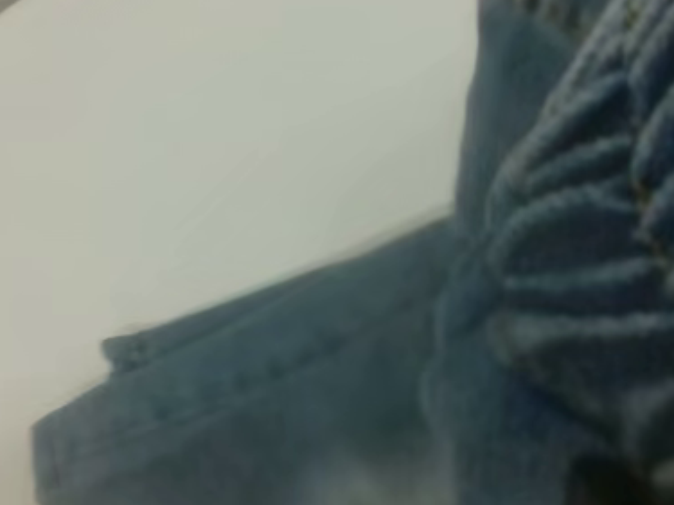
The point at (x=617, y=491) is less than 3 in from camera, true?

no

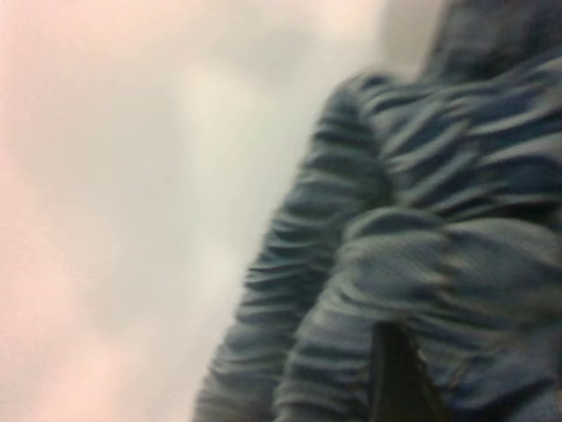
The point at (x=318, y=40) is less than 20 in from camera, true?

yes

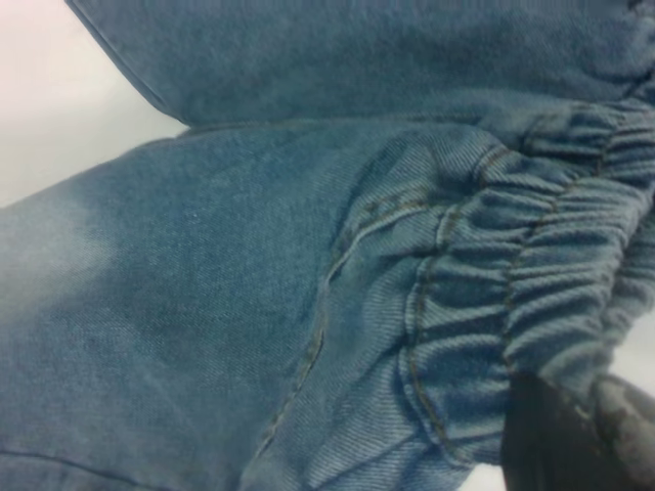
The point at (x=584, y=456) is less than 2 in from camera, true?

no

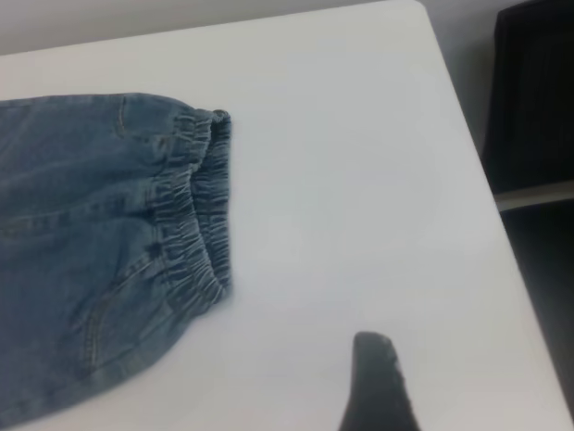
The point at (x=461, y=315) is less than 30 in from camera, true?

yes

